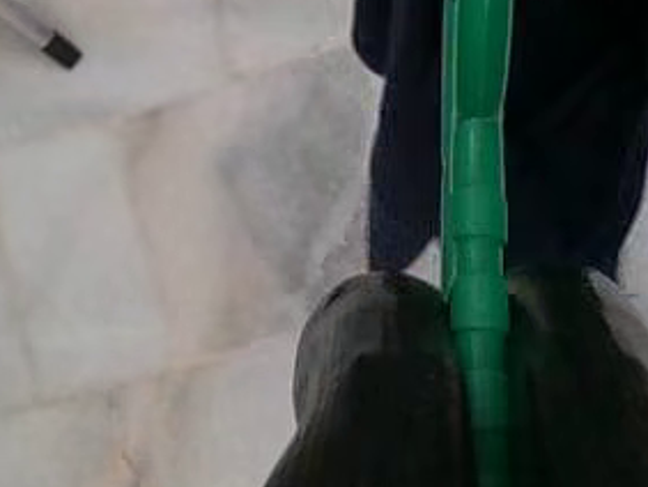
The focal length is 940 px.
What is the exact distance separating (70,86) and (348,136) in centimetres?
28.5

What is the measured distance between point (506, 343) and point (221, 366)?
75.5cm

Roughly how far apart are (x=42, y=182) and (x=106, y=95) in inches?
4.05

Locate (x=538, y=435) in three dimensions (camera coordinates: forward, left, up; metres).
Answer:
(0.066, -0.016, -0.014)

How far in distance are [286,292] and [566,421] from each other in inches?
29.64

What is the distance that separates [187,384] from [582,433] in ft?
2.57

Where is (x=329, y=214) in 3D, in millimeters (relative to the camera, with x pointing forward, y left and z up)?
(817, -6, 25)

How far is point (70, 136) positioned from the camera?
2.968ft

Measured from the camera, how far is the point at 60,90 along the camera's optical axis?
36.05 inches

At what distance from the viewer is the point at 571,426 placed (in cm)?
6.4

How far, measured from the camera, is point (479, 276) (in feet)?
0.27

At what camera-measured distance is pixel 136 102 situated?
892 mm

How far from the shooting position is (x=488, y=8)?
0.10 metres

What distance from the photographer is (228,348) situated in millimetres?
821

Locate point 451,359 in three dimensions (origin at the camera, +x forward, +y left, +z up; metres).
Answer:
(0.076, -0.011, -0.010)

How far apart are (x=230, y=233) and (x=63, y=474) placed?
0.26m

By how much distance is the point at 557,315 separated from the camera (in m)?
0.08

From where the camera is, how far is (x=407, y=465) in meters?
0.06
